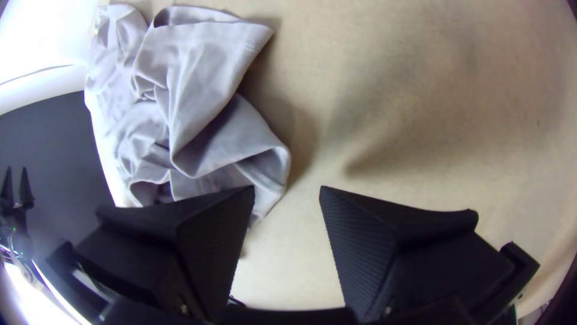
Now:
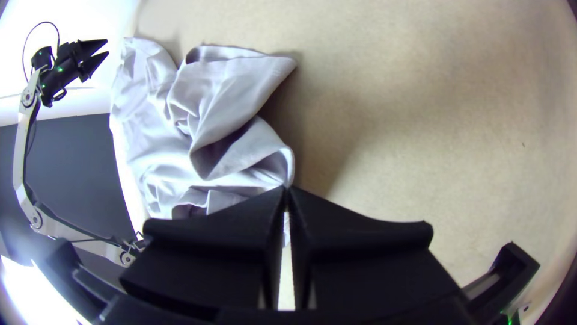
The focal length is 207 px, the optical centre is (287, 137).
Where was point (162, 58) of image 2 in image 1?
[133, 18]
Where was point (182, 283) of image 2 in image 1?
on the gripper
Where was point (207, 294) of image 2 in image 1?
on the gripper
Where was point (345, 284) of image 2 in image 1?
on the gripper
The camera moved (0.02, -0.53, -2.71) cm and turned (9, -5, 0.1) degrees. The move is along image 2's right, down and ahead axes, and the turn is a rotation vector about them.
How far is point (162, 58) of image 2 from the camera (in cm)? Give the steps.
Same point in image 1: (133, 18)
Lens distortion: too large to triangulate
Depth ≈ 22.4 cm
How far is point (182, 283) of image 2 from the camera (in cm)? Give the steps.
Same point in image 1: it moves with the camera, so can't triangulate
Depth ≈ 2.9 cm
